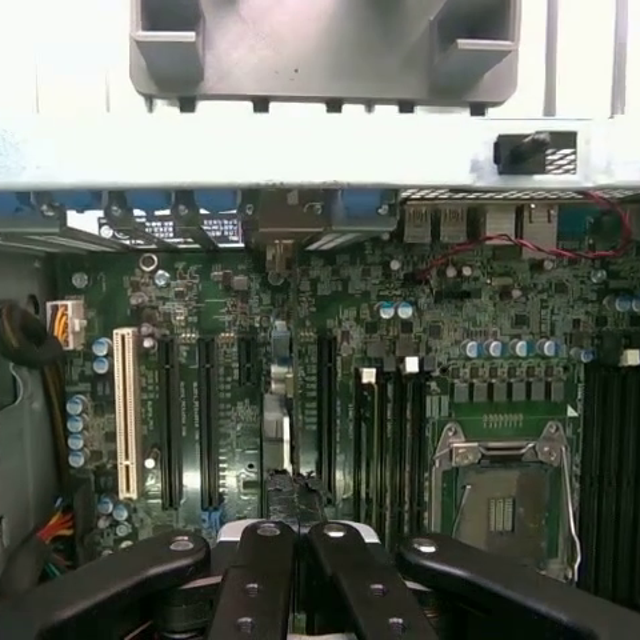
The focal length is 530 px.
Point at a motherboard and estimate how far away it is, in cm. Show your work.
Position in the image: (408, 370)
Endpoints: (66, 400), (585, 391)
Size in pixels = √((585 - 66)² + (400 - 391)²) = 519 px
Real size ≈ 27.2 cm
Distance = focal length · real size / size in pixels = 530 · 27.2 / 519 = 27.8 cm
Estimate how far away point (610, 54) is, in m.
0.286
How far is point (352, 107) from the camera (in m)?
0.285
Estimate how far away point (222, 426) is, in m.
0.275
